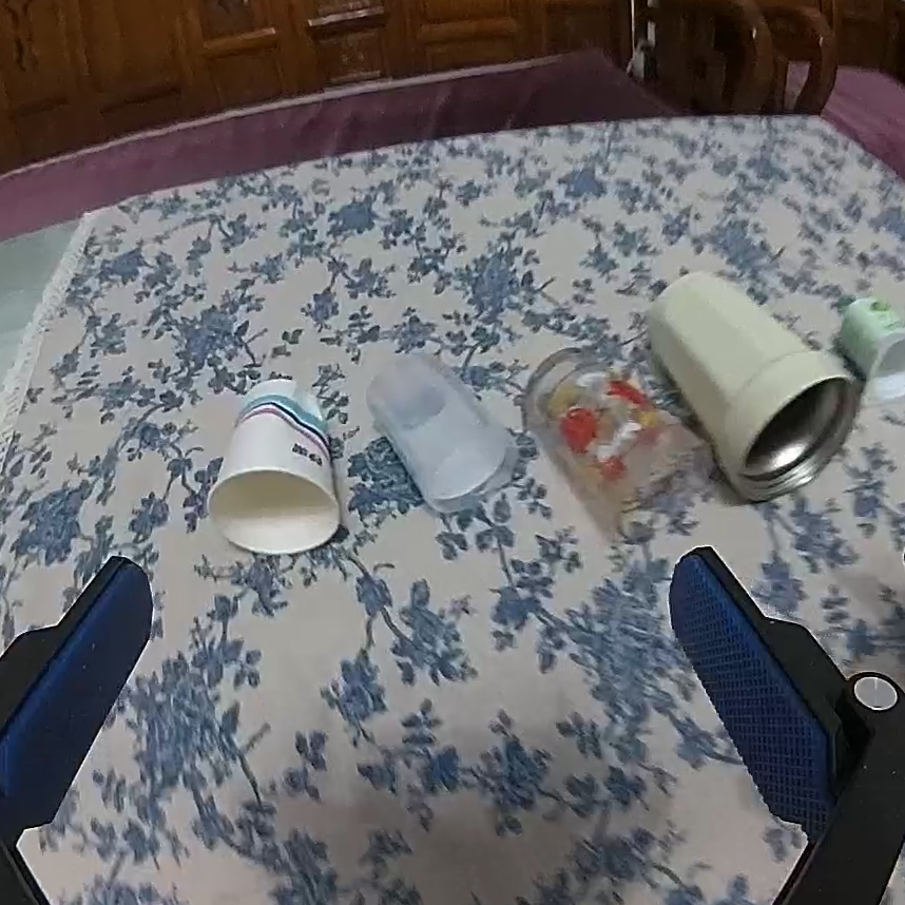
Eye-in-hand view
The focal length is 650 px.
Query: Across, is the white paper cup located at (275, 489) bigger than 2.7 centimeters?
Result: Yes.
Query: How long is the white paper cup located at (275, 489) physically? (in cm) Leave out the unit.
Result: 9.8
